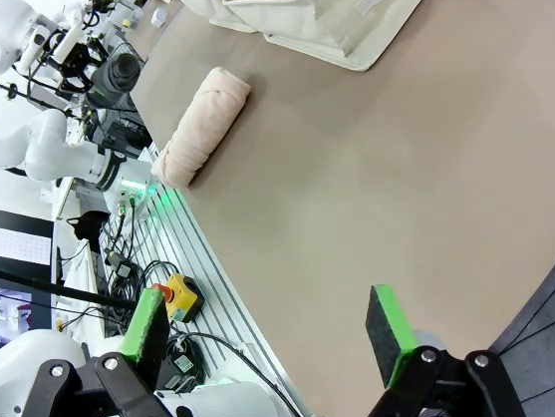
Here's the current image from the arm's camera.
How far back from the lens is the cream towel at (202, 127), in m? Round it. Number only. 0.56
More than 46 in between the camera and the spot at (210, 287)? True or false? false
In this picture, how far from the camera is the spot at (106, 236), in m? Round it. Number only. 1.18
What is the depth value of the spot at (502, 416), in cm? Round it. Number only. 7
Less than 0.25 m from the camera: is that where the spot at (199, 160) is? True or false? false
